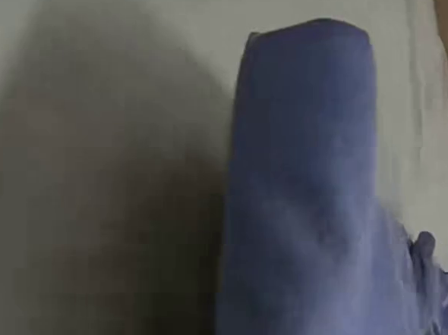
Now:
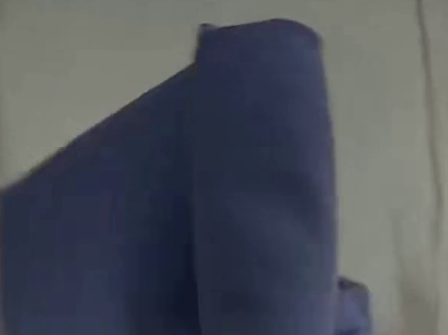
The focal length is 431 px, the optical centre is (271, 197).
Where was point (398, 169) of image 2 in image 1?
[399, 87]
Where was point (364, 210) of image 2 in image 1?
[384, 120]
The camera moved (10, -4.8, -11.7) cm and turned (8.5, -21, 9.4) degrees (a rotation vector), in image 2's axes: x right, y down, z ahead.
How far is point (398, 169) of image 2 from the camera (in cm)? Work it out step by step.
In image 1: (399, 87)
Lens distortion: too large to triangulate
Depth: about 44.5 cm
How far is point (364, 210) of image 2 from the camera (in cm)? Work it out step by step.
In image 1: (384, 120)
Lens distortion: small
With the camera's turn undone = (384, 120) rotated by (-8.5, 21, -9.4) degrees = (563, 143)
Parallax in x = 563 - 364 = 199 px
Pixels from centre = 563 - 271 = 292 px
Depth = (focal length * move right - pixels from centre * move ahead) / parallax = (431 * 10 - 292 * (-11.7)) / 199 = (4310 - (-3416.4)) / 199 = 7726.4 / 199 = 38.8 cm
